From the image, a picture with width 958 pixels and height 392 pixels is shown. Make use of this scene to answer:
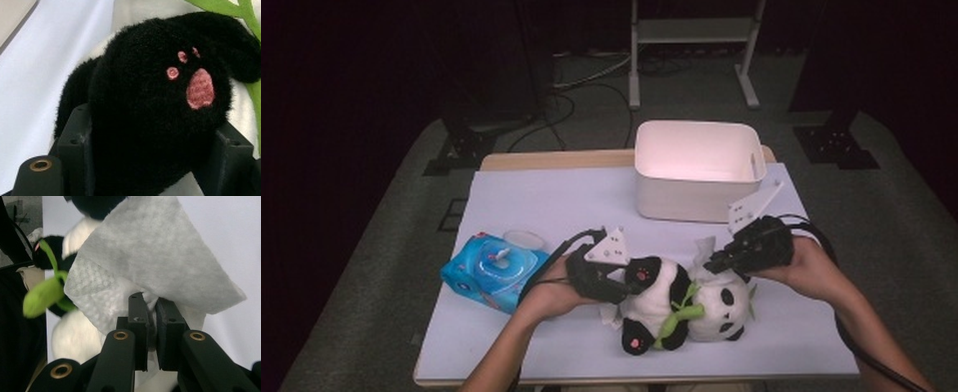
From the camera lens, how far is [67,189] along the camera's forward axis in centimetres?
7.0

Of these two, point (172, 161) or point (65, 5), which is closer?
point (172, 161)

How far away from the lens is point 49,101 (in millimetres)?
264

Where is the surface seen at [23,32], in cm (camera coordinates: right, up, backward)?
(-13.7, 8.4, -32.2)

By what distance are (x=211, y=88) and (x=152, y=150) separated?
1.12 inches

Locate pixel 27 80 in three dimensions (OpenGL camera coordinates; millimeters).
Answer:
(-116, 20, -281)

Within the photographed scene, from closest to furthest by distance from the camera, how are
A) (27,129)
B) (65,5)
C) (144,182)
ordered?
(144,182) < (27,129) < (65,5)

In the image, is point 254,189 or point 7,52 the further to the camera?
point 7,52

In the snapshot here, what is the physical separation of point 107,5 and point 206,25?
0.26 metres

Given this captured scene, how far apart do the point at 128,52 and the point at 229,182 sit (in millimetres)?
51

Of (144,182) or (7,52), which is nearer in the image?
(144,182)

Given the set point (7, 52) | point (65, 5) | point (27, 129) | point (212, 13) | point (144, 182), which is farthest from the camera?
point (65, 5)

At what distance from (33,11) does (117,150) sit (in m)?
0.32

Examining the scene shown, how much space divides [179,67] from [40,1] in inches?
12.90

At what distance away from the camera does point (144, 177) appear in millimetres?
91

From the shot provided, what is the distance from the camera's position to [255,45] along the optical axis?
113 mm

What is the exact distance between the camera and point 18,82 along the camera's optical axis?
28.0 cm

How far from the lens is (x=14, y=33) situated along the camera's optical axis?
0.32 m

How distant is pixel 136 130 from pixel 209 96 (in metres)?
0.03

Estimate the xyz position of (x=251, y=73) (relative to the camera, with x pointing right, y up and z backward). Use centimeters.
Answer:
(5.4, 1.1, -11.6)

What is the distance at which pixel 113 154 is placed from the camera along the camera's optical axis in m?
0.09

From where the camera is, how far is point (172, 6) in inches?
6.02

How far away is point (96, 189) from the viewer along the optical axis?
0.10 metres
